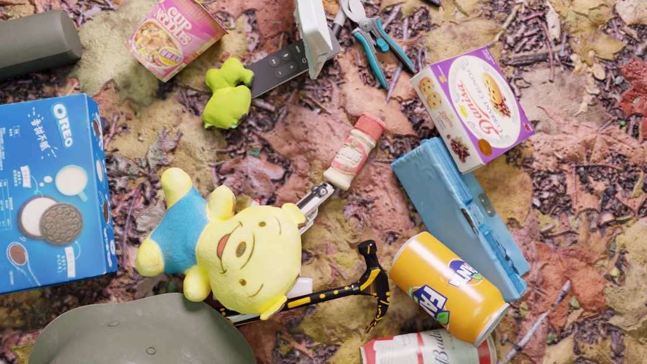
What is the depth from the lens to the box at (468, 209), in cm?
75.0
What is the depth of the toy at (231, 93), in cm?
75.1
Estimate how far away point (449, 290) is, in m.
0.656
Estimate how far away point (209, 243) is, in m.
0.638
